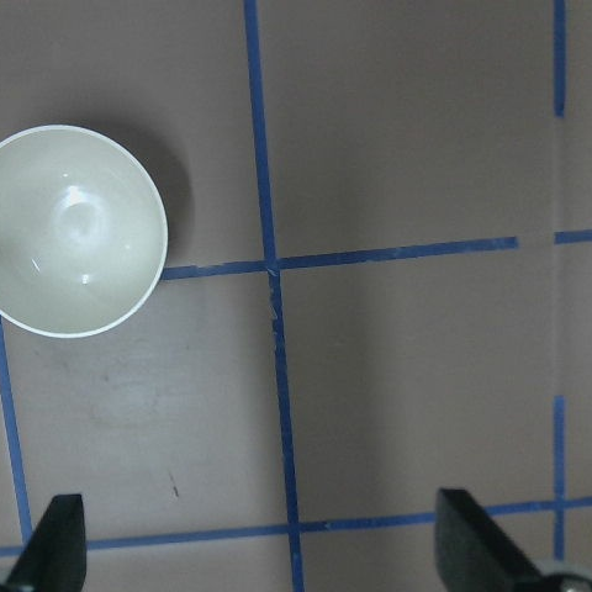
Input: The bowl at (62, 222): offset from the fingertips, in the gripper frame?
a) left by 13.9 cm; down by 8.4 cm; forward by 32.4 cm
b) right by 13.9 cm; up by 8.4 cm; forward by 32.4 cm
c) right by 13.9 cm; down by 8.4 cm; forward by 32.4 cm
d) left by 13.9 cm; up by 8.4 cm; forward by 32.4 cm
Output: d
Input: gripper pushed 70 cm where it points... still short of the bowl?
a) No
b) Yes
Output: a
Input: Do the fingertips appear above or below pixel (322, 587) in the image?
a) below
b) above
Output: b
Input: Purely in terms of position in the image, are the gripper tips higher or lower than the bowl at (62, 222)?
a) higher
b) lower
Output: b
